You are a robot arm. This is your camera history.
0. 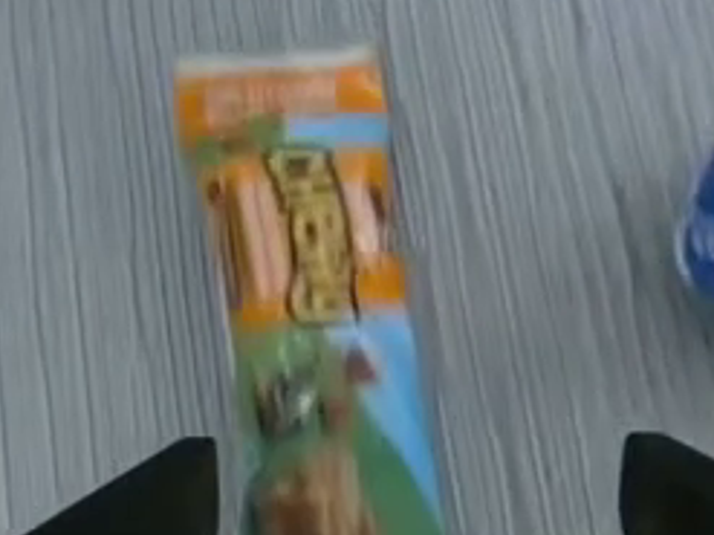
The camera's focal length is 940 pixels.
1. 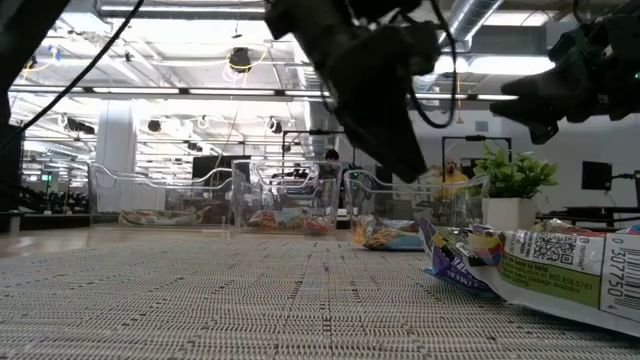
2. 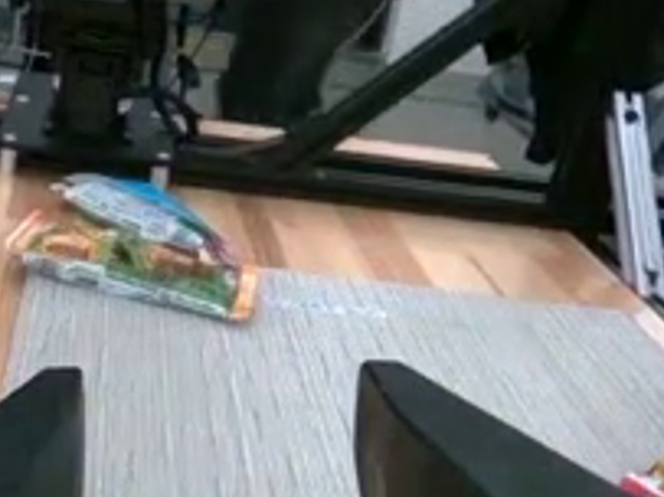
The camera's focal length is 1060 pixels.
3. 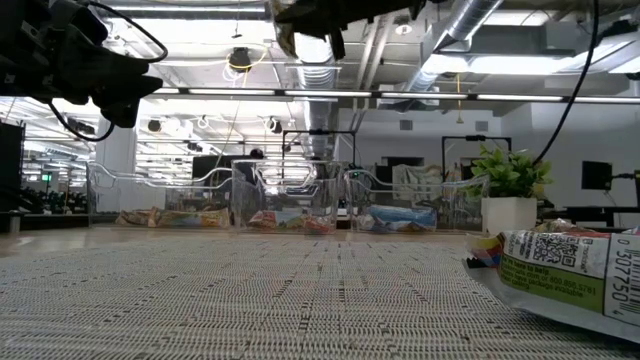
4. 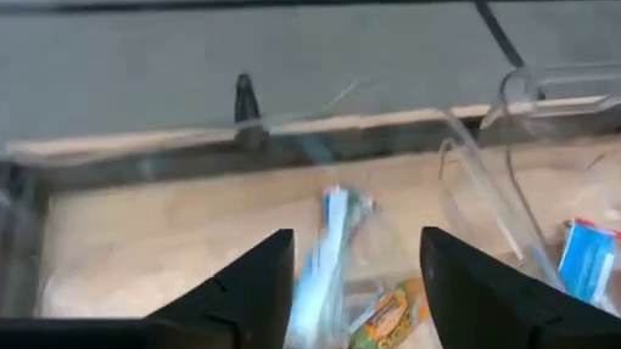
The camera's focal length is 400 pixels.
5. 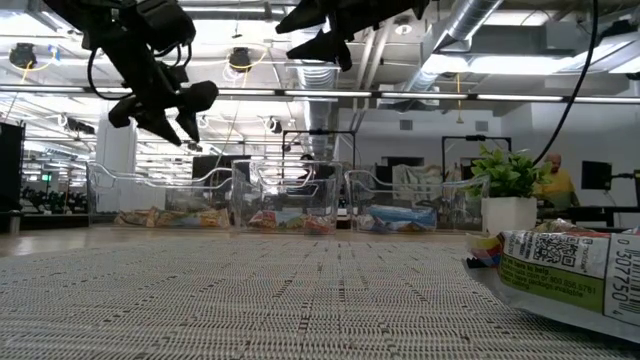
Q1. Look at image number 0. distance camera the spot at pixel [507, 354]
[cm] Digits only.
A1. 17.6

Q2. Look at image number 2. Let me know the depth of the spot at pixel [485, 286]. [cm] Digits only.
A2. 68.5

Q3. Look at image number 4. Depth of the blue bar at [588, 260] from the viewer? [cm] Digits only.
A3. 26.0

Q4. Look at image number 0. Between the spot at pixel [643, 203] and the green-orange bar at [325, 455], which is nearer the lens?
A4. green-orange bar at [325, 455]

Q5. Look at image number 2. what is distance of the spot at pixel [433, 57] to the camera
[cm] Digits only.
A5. 76.4

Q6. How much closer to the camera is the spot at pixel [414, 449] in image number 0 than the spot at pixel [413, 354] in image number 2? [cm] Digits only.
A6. 41.5

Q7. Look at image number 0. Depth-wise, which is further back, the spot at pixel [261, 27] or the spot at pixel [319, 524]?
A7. spot at pixel [261, 27]

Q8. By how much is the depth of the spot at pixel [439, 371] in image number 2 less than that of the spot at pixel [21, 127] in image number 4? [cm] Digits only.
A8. 65.1

